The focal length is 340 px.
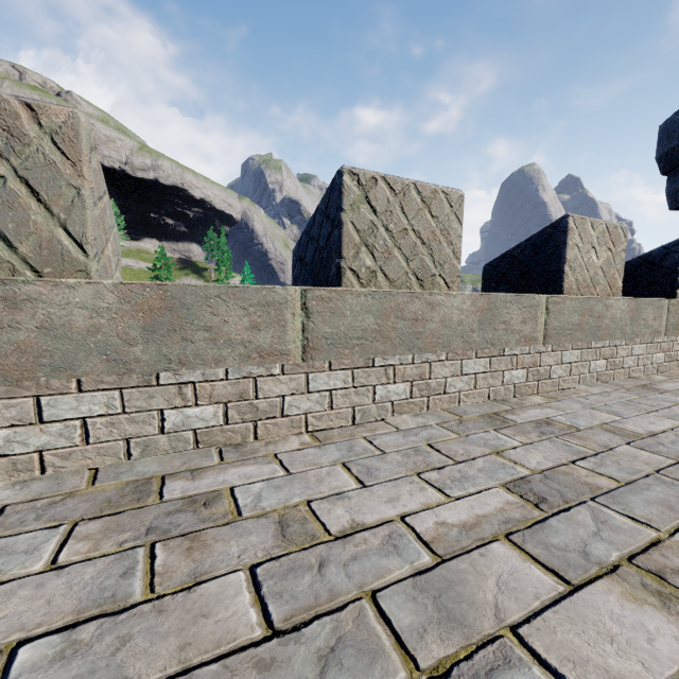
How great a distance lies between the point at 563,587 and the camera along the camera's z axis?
1172 mm

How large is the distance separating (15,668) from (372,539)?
1.09 metres

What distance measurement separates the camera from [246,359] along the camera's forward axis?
223 cm

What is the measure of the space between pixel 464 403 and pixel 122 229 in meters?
84.4

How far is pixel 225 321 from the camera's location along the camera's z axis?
2.15 metres

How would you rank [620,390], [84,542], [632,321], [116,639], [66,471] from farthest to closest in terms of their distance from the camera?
[632,321] → [620,390] → [66,471] → [84,542] → [116,639]

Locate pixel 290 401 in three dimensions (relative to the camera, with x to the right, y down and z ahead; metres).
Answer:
(-0.35, 0.44, 2.41)

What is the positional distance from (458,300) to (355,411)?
1.34 metres

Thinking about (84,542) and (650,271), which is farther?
(650,271)

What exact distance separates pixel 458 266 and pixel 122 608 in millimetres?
3307

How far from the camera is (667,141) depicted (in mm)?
11891

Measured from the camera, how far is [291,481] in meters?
1.80

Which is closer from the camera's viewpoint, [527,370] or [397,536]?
[397,536]

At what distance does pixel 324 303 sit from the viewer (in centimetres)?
243

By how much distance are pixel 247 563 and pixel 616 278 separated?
5.52m

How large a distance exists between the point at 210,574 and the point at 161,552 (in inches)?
9.4

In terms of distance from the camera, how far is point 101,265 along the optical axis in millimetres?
2189

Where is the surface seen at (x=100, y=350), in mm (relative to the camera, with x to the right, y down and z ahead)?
(-1319, 61, 1871)

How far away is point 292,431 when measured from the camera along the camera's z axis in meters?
2.44

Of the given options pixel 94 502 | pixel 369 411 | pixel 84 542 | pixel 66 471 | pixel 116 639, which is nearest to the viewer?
pixel 116 639

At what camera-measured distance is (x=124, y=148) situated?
6347cm

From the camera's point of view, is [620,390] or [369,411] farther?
[620,390]

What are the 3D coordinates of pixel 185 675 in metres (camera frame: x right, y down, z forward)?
(-0.39, 0.85, 0.86)
